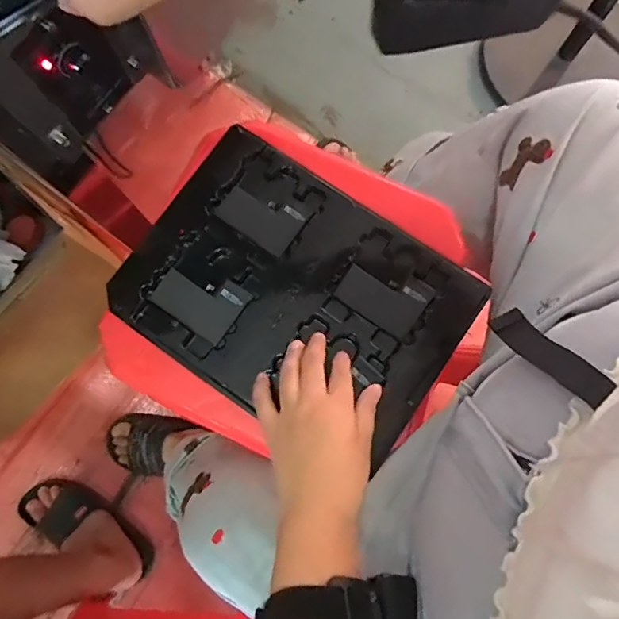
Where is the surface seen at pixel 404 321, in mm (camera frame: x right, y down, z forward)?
(86, 11, 455)

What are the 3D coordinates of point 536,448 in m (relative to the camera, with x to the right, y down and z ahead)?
(0.128, 0.078, 0.281)

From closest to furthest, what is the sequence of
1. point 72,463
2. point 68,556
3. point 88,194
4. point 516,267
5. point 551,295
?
1. point 551,295
2. point 516,267
3. point 88,194
4. point 68,556
5. point 72,463

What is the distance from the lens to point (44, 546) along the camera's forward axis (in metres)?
0.93

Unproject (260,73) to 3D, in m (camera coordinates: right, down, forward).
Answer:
(-0.107, -0.517, 1.097)

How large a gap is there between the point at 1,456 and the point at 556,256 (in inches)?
37.35

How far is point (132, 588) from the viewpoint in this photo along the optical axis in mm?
872

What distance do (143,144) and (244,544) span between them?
0.85m

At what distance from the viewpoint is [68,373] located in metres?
0.91

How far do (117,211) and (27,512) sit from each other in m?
0.68

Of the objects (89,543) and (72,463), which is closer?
(89,543)

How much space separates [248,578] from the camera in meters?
0.46

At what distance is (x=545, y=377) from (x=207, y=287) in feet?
0.97

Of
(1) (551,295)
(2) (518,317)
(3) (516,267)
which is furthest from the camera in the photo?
(3) (516,267)

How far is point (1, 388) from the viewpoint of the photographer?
32.53 inches

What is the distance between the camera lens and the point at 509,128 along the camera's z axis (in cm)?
52.9

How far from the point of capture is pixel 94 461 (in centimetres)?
97.0

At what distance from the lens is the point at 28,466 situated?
93.3cm

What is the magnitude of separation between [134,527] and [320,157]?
75.4 centimetres

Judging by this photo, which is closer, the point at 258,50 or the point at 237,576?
the point at 237,576

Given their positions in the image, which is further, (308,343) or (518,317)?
(308,343)

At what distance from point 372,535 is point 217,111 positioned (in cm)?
91.1

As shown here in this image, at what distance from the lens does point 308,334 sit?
0.46 meters
